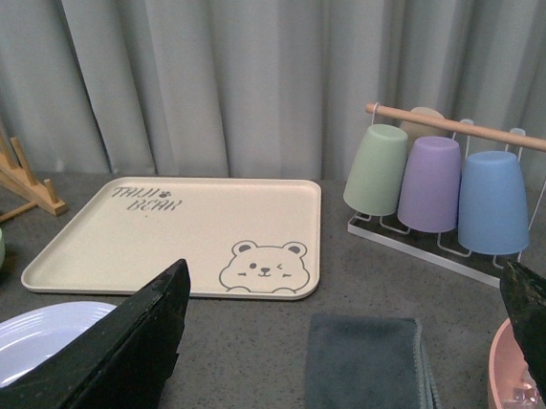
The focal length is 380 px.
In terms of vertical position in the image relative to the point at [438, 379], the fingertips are further up.
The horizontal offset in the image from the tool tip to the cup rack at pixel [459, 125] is 186 mm to the right.
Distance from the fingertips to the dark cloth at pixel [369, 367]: 318 mm.
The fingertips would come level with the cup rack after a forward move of 383 mm.
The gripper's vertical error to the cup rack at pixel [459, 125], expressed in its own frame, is 108 mm down.
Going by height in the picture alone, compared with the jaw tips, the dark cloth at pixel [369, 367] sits lower.
